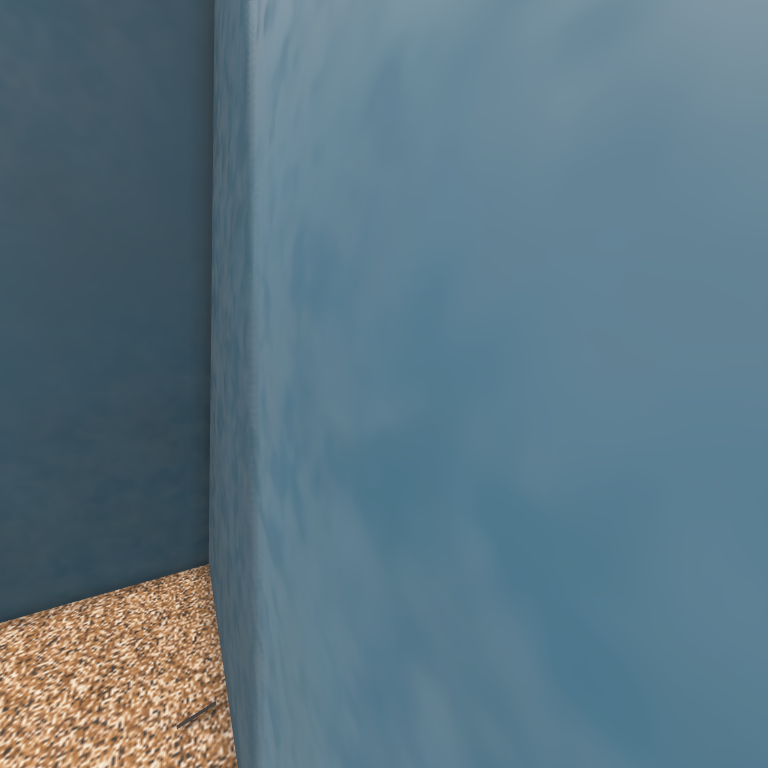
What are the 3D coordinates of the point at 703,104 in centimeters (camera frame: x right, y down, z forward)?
(5.7, -5.0, 5.9)

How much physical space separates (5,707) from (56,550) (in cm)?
24.2

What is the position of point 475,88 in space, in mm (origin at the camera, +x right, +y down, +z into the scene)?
(28, -90, 101)

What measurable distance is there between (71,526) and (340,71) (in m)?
0.94

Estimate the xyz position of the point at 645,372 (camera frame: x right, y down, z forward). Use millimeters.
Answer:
(53, -2, 67)

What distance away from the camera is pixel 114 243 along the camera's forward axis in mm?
591

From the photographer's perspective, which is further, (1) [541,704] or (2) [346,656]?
(2) [346,656]

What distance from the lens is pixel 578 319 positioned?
7.8 cm

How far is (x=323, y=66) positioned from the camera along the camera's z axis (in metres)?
0.20

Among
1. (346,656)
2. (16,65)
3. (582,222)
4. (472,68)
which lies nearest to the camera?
(582,222)

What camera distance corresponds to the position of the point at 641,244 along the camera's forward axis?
67mm

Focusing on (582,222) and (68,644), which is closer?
(582,222)

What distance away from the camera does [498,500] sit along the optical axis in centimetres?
9.8

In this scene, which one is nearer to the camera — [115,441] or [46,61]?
[46,61]

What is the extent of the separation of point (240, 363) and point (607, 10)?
43.9 cm

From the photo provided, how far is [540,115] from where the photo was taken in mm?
84

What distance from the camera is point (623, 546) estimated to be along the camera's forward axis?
0.233ft

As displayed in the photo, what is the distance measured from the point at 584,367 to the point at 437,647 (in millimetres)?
113

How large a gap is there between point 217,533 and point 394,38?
0.81 metres

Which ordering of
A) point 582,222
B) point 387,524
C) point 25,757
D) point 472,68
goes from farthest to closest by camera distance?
1. point 25,757
2. point 387,524
3. point 472,68
4. point 582,222

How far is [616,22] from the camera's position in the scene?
0.07 m

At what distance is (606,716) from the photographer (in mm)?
74

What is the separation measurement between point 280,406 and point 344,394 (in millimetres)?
125
